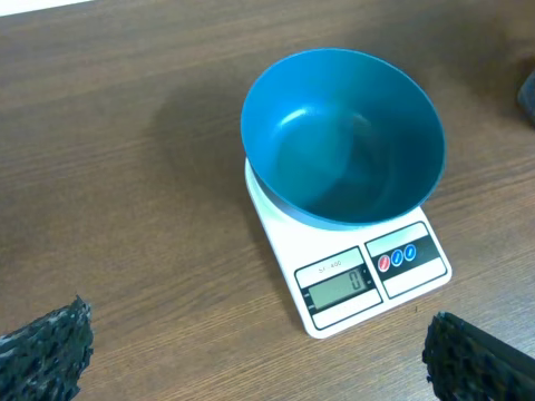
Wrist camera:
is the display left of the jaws No
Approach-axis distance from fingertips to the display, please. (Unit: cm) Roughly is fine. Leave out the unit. 19
